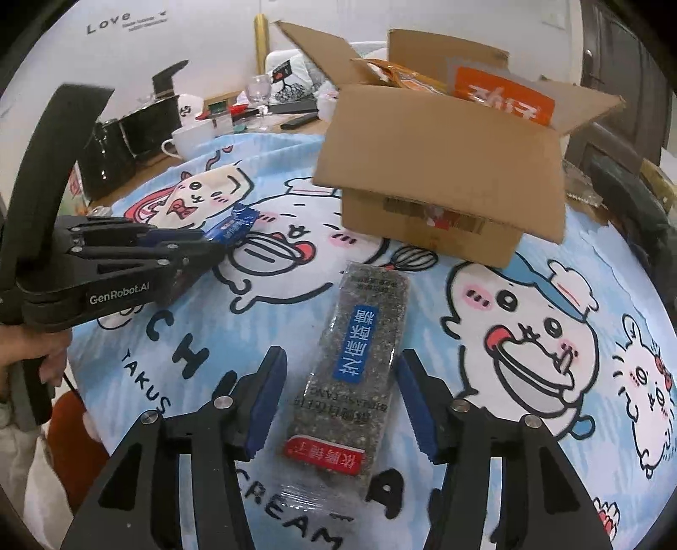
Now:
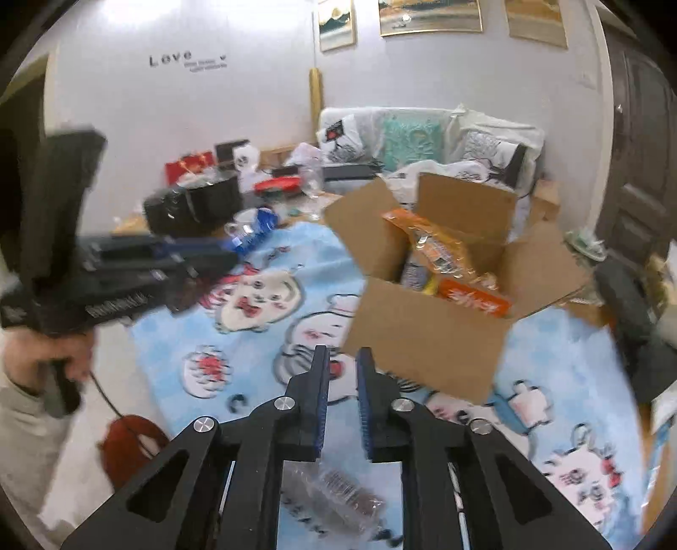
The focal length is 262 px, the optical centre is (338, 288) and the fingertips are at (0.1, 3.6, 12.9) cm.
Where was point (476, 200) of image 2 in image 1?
[461, 54]
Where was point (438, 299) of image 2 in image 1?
[457, 100]
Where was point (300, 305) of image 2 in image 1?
[249, 193]
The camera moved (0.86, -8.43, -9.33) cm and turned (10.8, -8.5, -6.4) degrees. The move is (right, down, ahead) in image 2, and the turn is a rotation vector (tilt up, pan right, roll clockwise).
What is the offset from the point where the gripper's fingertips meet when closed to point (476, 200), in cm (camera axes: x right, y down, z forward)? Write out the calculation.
In image 1: (461, 54)
Lens distortion: too large to triangulate
Depth by eye ≈ 27.6 cm
Right of the camera ≈ 17.0 cm
Down from the camera ≈ -10.8 cm
Offset = (right, down, depth) − fingertips = (17.0, -10.8, 27.6) − (0.1, 3.6, 12.9) = (16.9, -14.4, 14.7) cm
Is that point where the fingertips would close? no
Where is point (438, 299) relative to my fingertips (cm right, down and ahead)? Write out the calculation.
In image 1: (457, 100)
Lens distortion: too large to triangulate
Depth by eye ≈ 20.2 cm
Right of the camera ≈ 8.2 cm
Down from the camera ≈ 0.9 cm
Offset = (right, down, depth) − fingertips = (8.2, 0.9, 20.2) − (0.1, 3.6, 12.9) = (8.1, -2.7, 7.3) cm
Is that point where the fingertips would close? no
